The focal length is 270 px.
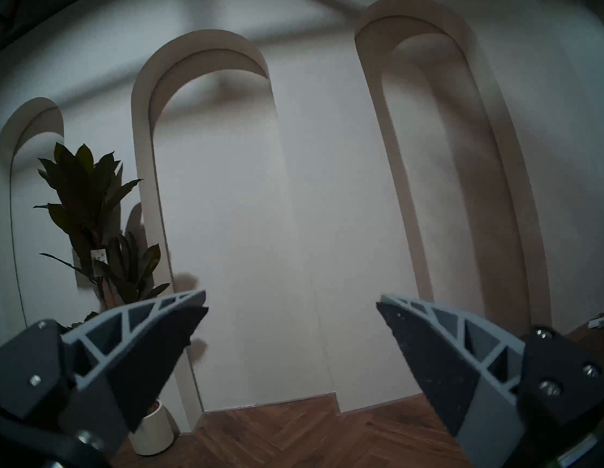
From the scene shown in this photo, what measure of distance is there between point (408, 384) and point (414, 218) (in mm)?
868

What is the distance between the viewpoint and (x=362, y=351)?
1.273 meters

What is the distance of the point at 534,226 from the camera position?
1319 millimetres

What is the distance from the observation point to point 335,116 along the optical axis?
4.269 ft

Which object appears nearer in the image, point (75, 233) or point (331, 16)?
point (75, 233)

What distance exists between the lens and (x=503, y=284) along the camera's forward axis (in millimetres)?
1459

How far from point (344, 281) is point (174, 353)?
4.054 ft

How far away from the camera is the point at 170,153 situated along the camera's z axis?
4.890 feet

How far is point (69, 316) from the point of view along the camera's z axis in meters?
1.450

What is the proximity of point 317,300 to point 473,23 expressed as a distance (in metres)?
1.891

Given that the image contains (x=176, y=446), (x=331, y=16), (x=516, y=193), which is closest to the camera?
(x=176, y=446)

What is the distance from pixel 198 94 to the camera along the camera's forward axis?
58.82 inches

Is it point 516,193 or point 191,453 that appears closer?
point 191,453

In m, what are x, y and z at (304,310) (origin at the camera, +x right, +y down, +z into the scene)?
(0.016, 0.425, 1.460)

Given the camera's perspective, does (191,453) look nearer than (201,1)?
Yes

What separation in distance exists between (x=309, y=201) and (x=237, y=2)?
1.278 meters

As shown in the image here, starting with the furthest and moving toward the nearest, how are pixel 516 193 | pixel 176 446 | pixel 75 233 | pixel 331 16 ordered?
1. pixel 516 193
2. pixel 331 16
3. pixel 176 446
4. pixel 75 233

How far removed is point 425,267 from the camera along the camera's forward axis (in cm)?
146.8

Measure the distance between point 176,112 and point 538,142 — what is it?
215.2 centimetres

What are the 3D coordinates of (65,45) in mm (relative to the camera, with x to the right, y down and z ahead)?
(-1631, -1293, 1314)

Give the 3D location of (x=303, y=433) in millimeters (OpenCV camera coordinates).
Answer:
(13, 930, 1152)

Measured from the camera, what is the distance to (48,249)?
1461mm

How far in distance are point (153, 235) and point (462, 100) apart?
199.1cm
